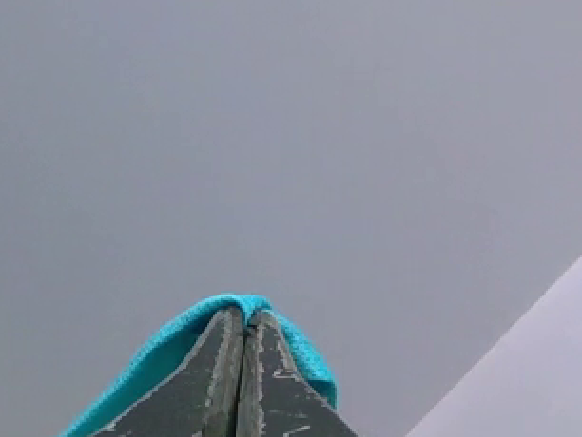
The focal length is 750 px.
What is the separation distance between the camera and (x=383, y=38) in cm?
71.6

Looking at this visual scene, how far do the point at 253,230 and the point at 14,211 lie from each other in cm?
24.3

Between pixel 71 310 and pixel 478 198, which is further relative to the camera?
pixel 478 198

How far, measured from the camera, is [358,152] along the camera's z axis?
78.3 cm

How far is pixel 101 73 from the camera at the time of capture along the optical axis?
0.637m

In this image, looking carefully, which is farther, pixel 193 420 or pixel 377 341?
pixel 377 341

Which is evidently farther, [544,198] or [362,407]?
[362,407]

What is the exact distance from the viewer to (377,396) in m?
1.030

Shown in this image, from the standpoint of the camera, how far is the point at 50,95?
63.3 cm

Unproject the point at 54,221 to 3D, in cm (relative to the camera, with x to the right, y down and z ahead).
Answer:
(-22.4, 0.3, 69.9)

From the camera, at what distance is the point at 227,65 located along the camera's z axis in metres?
0.675

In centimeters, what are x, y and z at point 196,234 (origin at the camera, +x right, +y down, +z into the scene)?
(-9.7, 1.7, 76.6)

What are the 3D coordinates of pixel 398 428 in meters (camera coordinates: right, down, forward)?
(0.158, 0.311, 1.094)

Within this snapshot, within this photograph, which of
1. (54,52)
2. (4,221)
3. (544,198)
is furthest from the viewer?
(544,198)

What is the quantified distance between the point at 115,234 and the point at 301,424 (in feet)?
2.185

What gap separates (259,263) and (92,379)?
228 mm

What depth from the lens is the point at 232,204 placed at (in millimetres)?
762

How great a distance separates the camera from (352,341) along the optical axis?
37.25 inches

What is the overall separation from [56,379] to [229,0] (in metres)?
0.444

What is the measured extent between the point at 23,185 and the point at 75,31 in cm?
15.0

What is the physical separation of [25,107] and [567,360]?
29.22 inches

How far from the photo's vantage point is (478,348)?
105.1cm

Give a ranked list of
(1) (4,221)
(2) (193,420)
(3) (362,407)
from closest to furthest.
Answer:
(2) (193,420), (1) (4,221), (3) (362,407)
